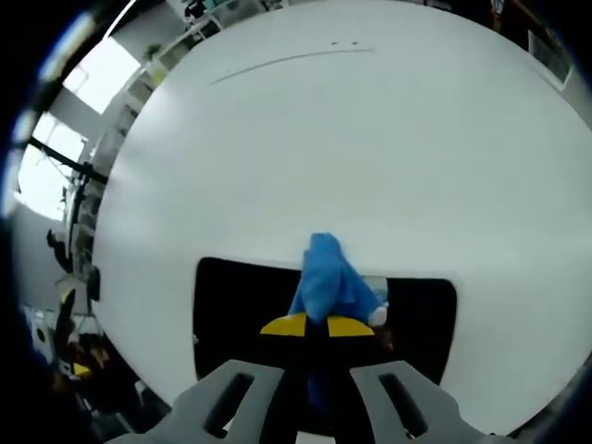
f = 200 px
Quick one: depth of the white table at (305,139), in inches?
6.9 in
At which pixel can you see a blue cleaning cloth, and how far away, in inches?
(327,278), 4.1 in
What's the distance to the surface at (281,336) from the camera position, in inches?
3.2 in
